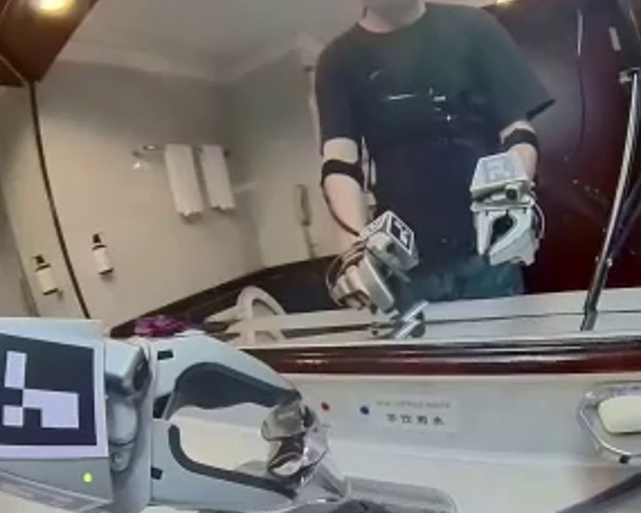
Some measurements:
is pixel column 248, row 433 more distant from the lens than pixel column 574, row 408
Yes

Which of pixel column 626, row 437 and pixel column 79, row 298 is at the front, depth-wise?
pixel column 626, row 437

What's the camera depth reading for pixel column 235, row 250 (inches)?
78.6

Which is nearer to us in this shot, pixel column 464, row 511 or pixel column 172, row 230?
pixel column 464, row 511

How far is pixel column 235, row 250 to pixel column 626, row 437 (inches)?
77.8

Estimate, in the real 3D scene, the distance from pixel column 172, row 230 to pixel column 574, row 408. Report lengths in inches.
69.1

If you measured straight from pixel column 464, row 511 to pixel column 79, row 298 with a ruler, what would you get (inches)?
61.2

